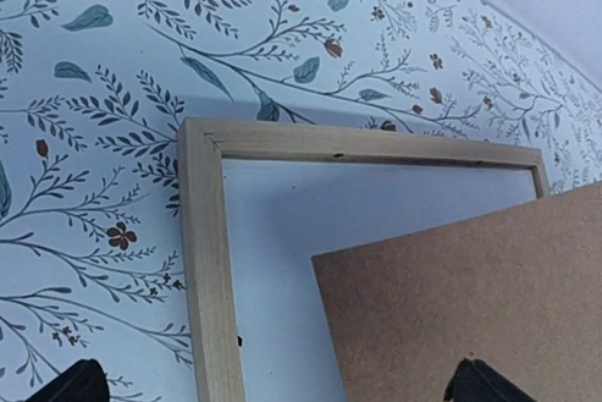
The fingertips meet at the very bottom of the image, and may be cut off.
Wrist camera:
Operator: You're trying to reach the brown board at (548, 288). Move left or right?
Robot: Right.
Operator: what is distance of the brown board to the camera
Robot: Approx. 17.7 centimetres.
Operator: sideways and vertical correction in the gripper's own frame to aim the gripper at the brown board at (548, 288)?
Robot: Right by 13.8 centimetres, then down by 4.0 centimetres.
